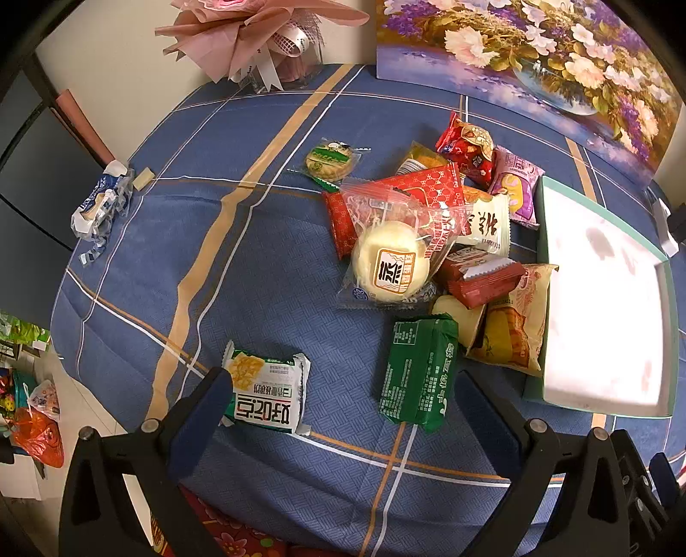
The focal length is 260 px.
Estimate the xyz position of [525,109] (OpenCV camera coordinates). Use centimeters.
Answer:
(27.6, -27.7, 24.8)

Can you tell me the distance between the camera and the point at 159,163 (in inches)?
14.30

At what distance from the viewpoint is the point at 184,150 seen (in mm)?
355

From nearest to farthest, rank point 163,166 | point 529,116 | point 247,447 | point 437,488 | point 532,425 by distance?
point 532,425 < point 437,488 < point 247,447 < point 529,116 < point 163,166

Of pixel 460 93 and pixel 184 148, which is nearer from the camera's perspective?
pixel 460 93

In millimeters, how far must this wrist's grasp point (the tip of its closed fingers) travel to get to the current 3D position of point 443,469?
122

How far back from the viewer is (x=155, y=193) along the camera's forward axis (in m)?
0.323

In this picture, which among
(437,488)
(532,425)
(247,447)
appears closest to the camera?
(532,425)

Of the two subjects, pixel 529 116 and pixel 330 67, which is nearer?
pixel 529 116

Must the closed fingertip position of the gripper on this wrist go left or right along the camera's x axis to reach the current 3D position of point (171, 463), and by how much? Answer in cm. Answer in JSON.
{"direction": "left", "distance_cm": 4.5}

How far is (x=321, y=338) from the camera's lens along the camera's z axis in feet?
0.660

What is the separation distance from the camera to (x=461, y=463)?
0.150m

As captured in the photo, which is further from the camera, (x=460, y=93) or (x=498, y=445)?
(x=460, y=93)

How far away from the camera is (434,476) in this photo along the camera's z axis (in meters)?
0.150

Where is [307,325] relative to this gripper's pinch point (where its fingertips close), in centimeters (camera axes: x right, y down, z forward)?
(-2.7, -0.9, 7.6)

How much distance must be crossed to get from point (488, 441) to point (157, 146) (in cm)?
66.8

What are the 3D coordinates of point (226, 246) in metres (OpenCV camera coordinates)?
(-0.120, -0.049, 0.252)

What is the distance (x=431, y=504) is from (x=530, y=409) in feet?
0.345

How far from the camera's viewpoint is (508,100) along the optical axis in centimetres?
25.1

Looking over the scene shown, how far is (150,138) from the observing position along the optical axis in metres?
0.430

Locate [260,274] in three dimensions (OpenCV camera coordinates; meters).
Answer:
(-0.074, -0.018, 0.232)

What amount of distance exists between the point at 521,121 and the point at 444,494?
1.522ft

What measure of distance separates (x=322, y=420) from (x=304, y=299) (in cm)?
9.8

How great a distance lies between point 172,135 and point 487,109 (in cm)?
59.5

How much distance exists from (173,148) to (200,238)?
287 millimetres

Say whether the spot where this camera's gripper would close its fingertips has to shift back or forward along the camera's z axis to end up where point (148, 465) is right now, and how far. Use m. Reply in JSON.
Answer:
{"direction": "back", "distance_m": 0.089}

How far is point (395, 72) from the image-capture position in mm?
300
